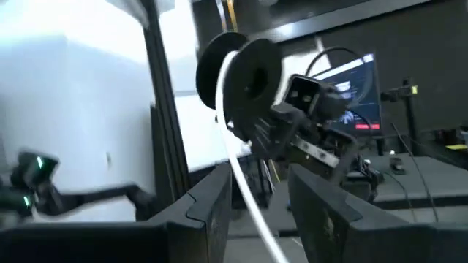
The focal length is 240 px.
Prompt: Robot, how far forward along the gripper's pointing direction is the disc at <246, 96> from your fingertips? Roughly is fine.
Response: 12 cm along the approach axis.

